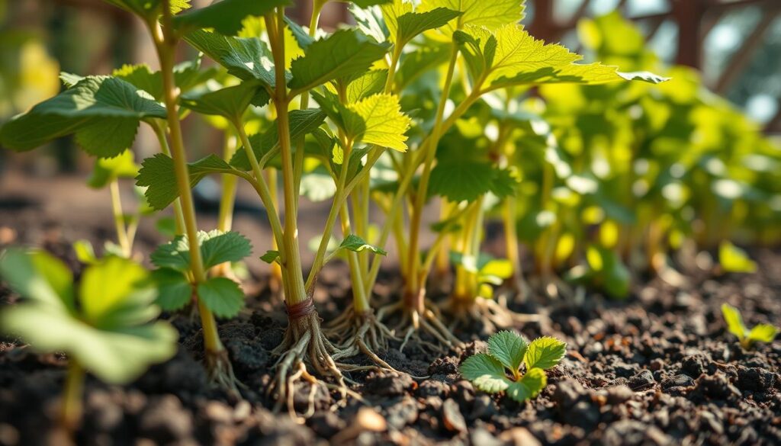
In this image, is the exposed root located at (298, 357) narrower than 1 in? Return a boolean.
False
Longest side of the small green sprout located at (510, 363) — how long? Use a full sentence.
In real life, the small green sprout located at (510, 363) is about 2.3 in long.
